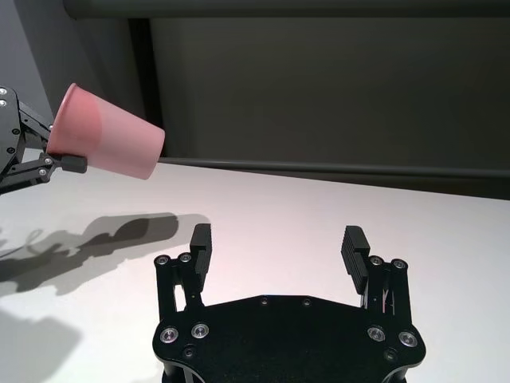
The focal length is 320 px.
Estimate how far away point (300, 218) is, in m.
0.380
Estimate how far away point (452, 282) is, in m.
0.291
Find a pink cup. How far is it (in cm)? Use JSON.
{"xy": [119, 143], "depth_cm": 26.9}
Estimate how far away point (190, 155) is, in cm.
101.4
